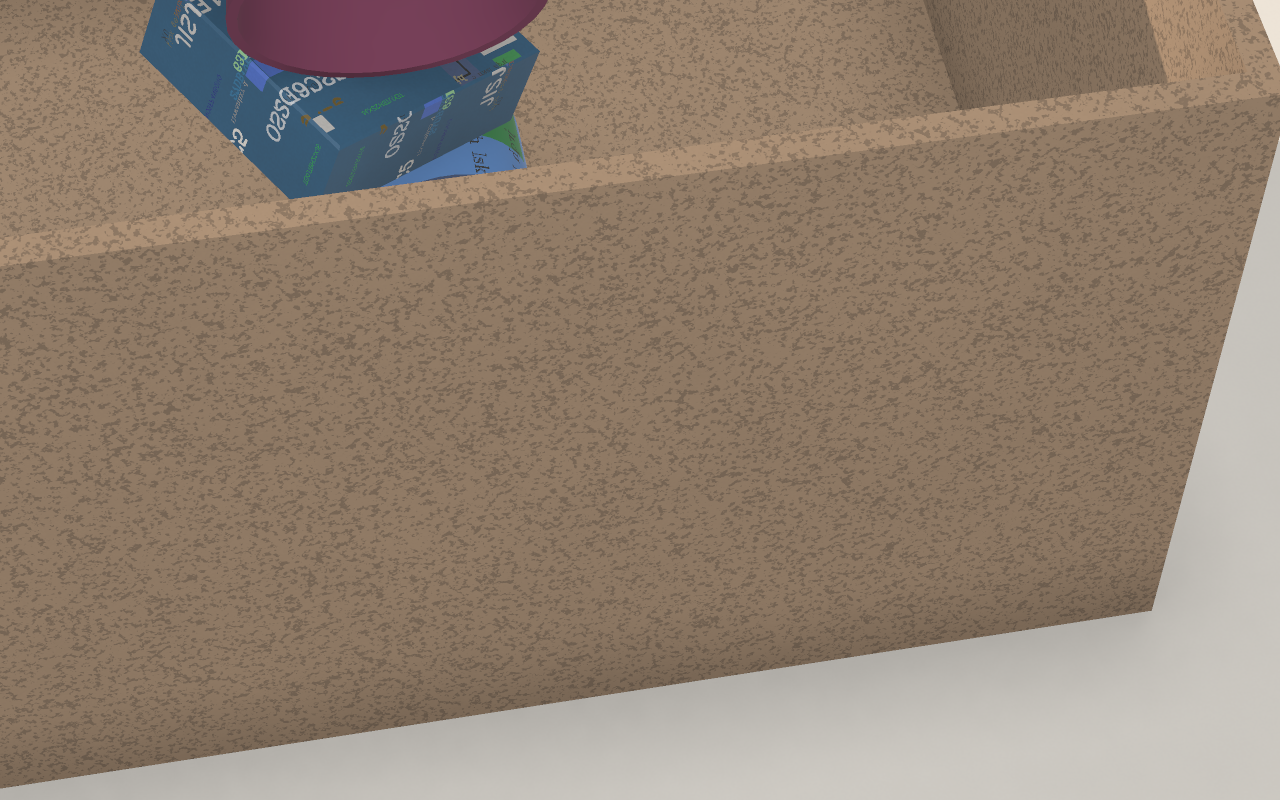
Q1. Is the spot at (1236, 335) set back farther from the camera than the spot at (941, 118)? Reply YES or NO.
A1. YES

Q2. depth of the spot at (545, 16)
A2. 106.8 centimeters

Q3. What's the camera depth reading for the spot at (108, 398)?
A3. 77.0 centimeters

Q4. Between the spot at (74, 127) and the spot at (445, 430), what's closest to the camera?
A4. the spot at (445, 430)

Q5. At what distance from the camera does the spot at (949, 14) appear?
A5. 104.4 centimeters

